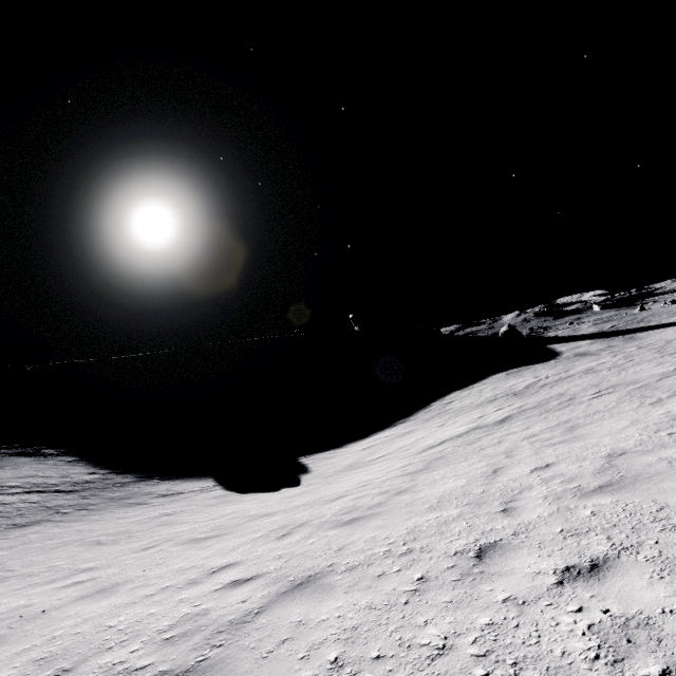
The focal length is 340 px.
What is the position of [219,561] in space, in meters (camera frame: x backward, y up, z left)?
(-6.00, -3.96, 2.11)

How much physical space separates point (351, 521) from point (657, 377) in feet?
46.9

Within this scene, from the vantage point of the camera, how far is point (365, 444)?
22359 mm

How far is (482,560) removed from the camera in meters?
3.67

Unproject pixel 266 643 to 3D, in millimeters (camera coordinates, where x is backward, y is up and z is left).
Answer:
(-3037, -2748, 641)

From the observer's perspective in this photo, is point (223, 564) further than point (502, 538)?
Yes

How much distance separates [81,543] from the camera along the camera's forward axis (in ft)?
32.9

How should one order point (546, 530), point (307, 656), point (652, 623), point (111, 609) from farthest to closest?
point (111, 609)
point (546, 530)
point (307, 656)
point (652, 623)

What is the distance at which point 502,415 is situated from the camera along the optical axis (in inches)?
662

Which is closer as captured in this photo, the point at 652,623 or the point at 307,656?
the point at 652,623

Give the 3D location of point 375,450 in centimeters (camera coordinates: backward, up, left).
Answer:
(-1895, -631, -210)

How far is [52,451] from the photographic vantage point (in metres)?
28.8

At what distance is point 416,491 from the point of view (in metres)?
7.44

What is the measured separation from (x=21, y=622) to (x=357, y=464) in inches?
509

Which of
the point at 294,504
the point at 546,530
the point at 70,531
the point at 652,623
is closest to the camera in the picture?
the point at 652,623

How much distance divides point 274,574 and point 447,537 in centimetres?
244

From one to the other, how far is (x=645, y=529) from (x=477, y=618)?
6.99 ft

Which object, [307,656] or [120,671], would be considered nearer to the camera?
[307,656]

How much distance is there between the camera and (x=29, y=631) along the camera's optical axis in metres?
4.67

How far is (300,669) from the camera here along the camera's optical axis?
2.60m

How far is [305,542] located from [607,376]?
18.7 metres

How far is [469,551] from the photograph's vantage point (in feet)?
12.9

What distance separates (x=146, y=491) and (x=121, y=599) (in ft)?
52.4
